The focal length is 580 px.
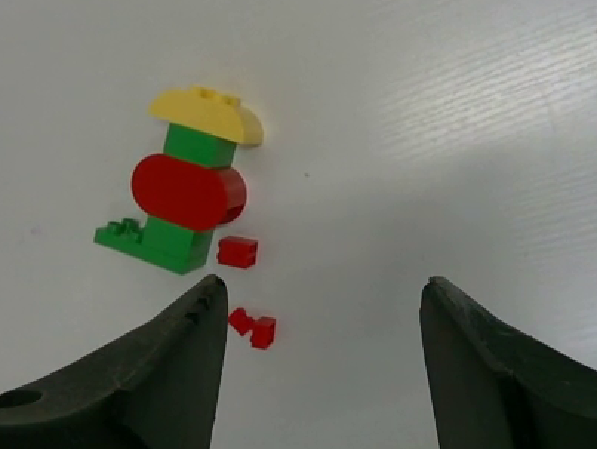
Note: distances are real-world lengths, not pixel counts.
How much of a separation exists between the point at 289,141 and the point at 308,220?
0.158ft

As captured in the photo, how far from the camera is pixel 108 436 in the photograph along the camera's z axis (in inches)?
2.77

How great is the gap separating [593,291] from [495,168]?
0.09 meters

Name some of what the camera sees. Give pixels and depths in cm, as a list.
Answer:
- green brick (197, 145): 33.0 cm
- flat green plate (141, 246): 34.9 cm
- yellow cap brick (205, 111): 32.4 cm
- tiny red brick (236, 251): 35.1 cm

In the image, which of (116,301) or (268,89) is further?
(116,301)

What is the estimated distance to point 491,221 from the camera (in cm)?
32.2

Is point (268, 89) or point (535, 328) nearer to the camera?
point (535, 328)

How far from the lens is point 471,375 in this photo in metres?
0.10

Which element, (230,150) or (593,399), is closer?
(593,399)

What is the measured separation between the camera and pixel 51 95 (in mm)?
388

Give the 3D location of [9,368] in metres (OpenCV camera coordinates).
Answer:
(-0.205, 0.102, 0.429)

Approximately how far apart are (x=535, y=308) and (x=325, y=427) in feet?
0.48

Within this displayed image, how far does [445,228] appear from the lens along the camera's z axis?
330 mm

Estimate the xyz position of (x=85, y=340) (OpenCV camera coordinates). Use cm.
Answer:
(-14.5, 7.8, 40.7)

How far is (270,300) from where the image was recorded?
0.36m

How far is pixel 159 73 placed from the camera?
365 mm

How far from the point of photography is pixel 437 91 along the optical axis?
1.051 feet

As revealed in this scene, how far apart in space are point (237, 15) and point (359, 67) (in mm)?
81
